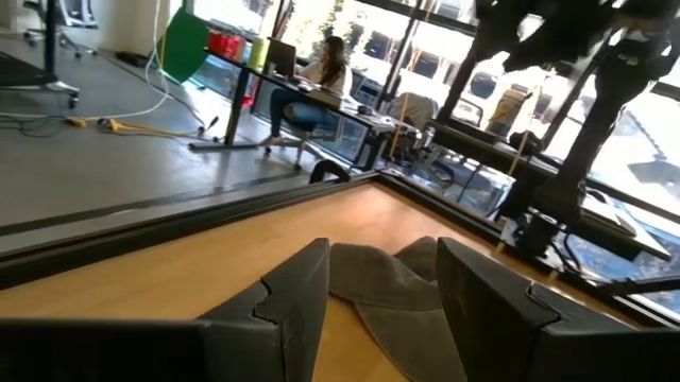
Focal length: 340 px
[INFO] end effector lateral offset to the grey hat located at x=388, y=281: 3.9 centimetres to the right.
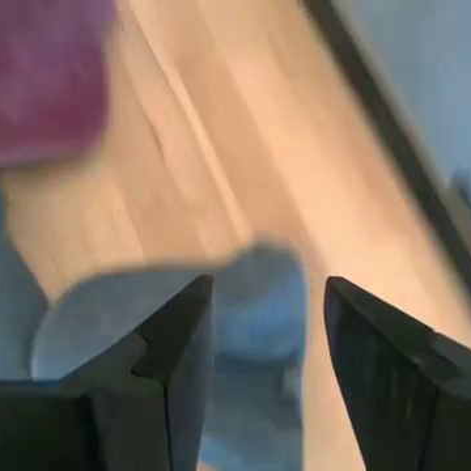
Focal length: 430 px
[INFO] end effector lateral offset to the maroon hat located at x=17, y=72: 18.6 centimetres to the left.
